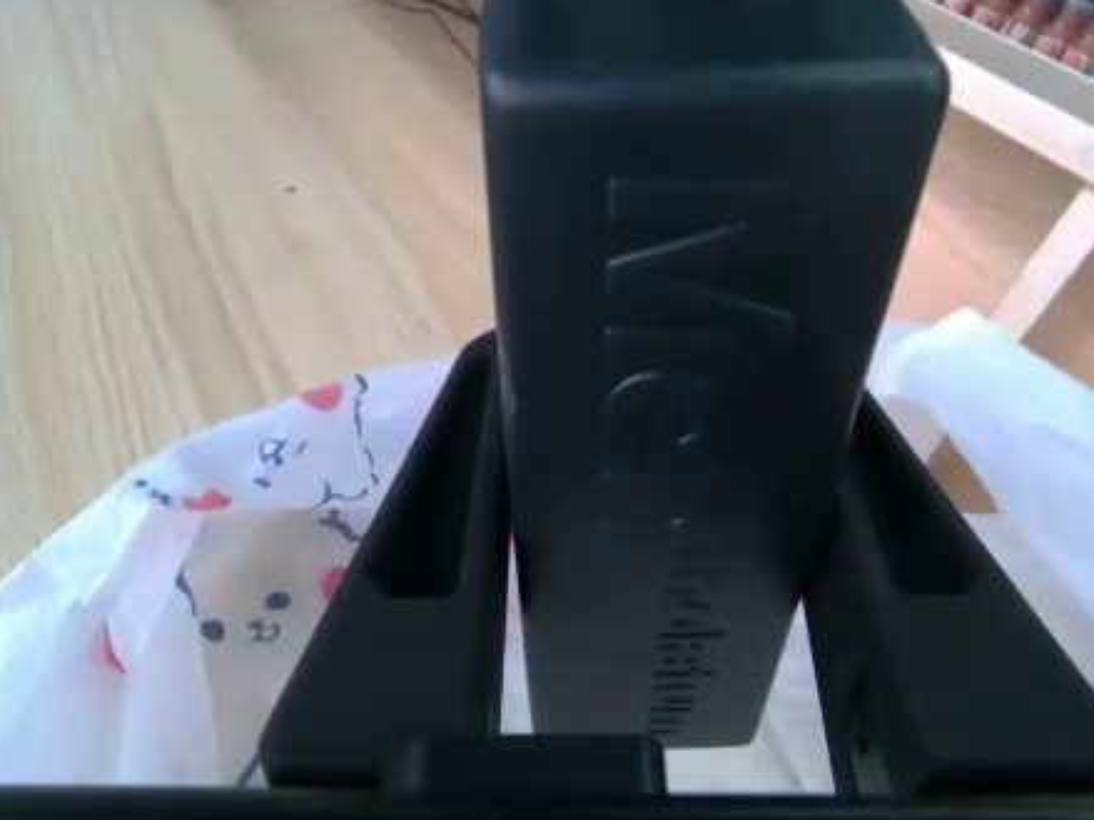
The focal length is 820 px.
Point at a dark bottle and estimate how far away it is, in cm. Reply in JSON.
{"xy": [716, 85], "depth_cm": 5.7}
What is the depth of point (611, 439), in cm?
7.9
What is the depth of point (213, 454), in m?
0.183
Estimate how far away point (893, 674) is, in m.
0.070
